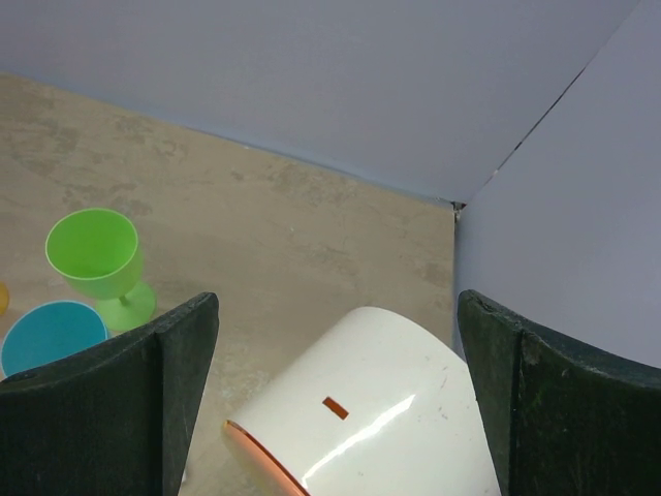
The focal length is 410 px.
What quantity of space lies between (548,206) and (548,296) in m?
0.130

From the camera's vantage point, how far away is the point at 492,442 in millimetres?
118

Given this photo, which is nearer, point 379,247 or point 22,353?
point 22,353

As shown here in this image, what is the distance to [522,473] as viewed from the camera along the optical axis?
9.9 centimetres

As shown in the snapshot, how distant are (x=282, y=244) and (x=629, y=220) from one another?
456 mm

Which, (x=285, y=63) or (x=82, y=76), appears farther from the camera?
(x=82, y=76)

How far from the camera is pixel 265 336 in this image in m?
0.572

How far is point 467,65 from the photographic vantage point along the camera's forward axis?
575 millimetres

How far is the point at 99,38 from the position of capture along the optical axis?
0.617m

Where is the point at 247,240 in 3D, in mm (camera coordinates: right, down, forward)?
(-141, -21, 638)

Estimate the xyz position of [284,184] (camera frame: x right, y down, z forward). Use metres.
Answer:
(-0.092, -0.120, 0.709)

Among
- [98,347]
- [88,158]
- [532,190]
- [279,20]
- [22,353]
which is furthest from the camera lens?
[88,158]

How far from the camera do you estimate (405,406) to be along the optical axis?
12.38 inches

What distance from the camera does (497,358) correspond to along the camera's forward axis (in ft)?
0.370

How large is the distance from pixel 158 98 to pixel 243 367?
48.3cm

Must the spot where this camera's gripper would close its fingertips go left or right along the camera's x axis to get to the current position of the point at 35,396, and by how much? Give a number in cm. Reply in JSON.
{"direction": "left", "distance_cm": 4.6}

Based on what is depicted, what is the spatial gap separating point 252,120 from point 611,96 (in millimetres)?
531

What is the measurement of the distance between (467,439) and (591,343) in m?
0.196

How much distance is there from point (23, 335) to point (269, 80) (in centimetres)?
47.9

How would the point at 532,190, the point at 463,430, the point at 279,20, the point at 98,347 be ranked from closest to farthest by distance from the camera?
the point at 98,347 → the point at 463,430 → the point at 279,20 → the point at 532,190

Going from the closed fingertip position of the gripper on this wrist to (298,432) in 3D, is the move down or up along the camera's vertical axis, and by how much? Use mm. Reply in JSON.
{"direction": "down", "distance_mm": 116}

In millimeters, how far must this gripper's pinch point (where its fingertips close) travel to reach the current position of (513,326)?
65

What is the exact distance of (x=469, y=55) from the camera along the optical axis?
0.563 metres

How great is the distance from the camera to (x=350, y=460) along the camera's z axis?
285 millimetres

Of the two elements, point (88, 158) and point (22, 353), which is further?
point (88, 158)

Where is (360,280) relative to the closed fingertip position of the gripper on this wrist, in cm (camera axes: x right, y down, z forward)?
(3.9, 2.8, 50.2)

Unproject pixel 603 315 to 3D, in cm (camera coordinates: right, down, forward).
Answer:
(27.2, 6.3, 40.9)
